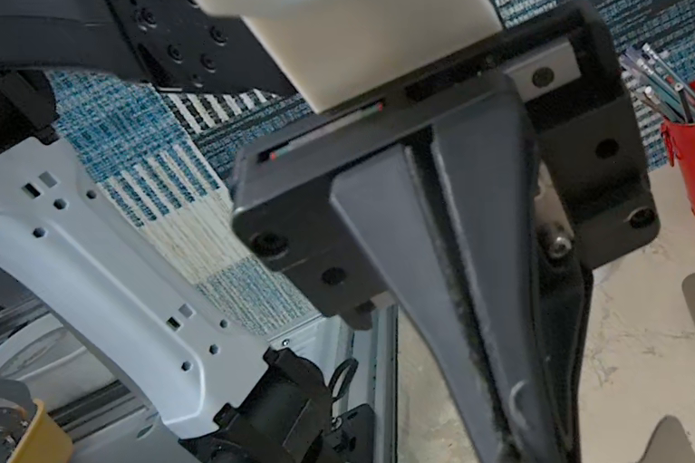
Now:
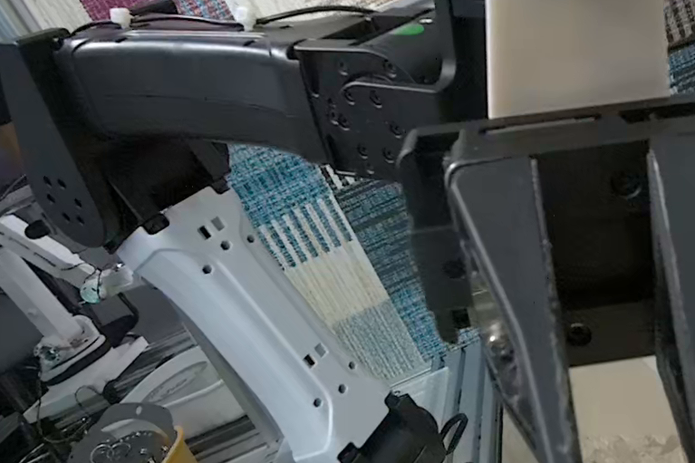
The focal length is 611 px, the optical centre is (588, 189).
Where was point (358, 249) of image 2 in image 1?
[225, 197]
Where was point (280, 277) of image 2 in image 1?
[133, 235]
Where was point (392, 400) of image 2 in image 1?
[272, 355]
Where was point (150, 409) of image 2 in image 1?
[2, 385]
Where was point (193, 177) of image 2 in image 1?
[8, 126]
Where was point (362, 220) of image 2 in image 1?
[230, 165]
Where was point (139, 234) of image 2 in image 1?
out of view
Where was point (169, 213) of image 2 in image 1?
out of view
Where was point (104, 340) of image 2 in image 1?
out of view
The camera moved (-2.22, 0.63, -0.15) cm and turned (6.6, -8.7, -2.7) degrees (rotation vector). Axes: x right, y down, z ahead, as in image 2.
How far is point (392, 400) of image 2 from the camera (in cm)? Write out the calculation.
Match in image 1: (272, 355)
Lens distortion: small, but non-square pixels can throw off triangulation
Estimated depth ≈ 46.5 cm
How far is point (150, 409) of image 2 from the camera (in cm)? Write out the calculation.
Match in image 1: (2, 385)
Lens distortion: small, but non-square pixels can throw off triangulation
Estimated depth ≈ 79.2 cm
